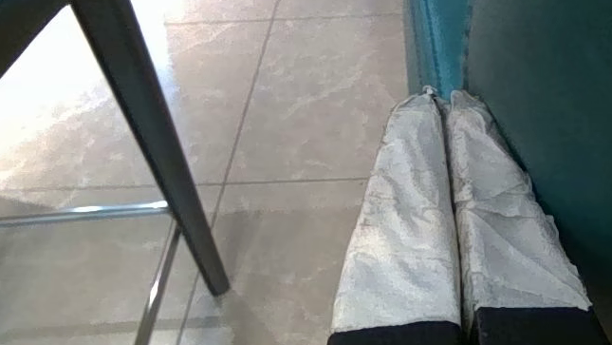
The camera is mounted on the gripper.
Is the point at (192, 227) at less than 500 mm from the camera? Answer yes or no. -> No.
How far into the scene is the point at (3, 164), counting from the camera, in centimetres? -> Estimated at 133.8 cm.
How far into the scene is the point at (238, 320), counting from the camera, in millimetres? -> Maybe 962 mm.
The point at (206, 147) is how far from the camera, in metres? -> About 1.295 m from the camera.
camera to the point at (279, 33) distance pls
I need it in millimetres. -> Close to 1612 mm.
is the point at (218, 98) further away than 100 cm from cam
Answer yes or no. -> Yes.
